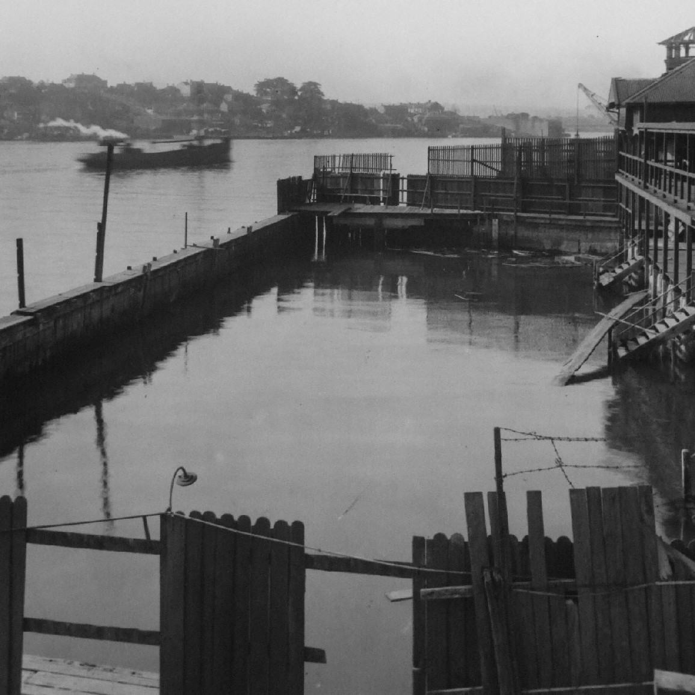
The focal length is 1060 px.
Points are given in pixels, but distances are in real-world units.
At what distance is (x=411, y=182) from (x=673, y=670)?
4255cm

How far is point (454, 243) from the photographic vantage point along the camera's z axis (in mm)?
48156

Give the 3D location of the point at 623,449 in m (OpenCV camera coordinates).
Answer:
(4.60, 1.69, 17.69)

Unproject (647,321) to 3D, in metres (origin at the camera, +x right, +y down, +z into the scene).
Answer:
(7.75, -0.67, 27.48)

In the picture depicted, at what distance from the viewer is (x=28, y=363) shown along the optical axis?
2258 centimetres

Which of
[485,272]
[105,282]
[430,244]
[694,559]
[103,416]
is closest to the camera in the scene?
[694,559]

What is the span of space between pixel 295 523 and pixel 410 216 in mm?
39721

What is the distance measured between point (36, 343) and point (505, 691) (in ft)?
58.4

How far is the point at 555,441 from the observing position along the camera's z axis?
1738 centimetres

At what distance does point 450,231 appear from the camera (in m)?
47.9

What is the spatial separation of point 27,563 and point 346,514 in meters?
4.30

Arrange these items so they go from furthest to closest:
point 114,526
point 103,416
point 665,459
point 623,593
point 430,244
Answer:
point 430,244, point 103,416, point 665,459, point 114,526, point 623,593

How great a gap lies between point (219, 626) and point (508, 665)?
2.04 m

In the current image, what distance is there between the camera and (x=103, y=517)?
1501 cm

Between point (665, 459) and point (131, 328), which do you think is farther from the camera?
point (131, 328)

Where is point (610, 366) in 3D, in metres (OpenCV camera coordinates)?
(5.80, 0.42, 23.44)

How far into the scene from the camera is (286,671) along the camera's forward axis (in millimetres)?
7578

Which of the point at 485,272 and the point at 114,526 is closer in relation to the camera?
the point at 114,526

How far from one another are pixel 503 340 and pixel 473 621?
67.4 ft

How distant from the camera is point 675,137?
25484 mm

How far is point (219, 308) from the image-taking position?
32.7 metres

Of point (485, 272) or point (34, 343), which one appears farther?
point (485, 272)

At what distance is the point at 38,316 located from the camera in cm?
2300
